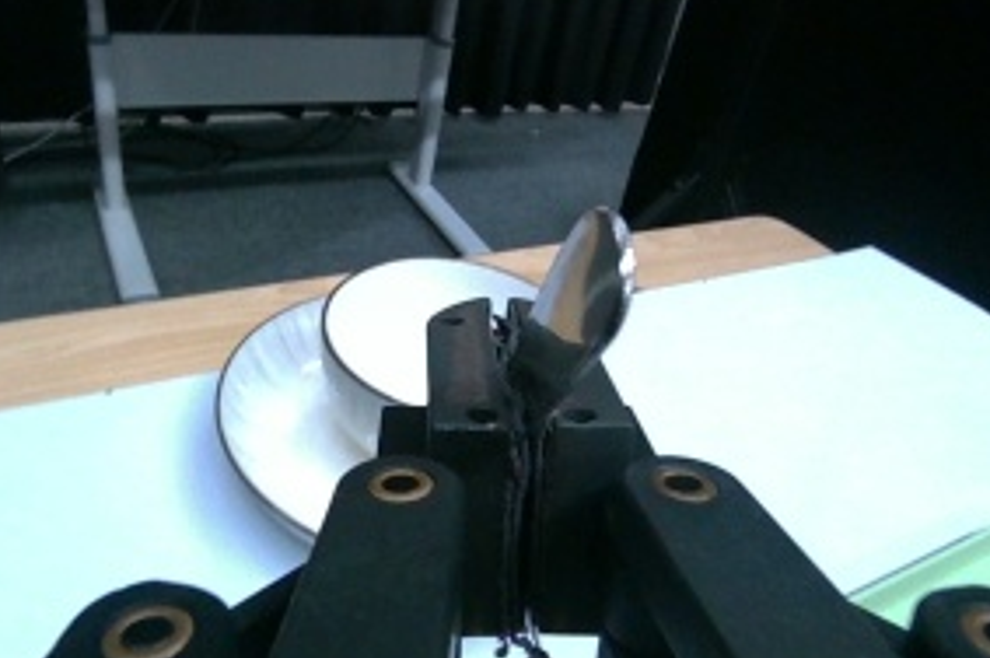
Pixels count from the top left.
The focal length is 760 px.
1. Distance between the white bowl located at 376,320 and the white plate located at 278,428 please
66 millimeters.
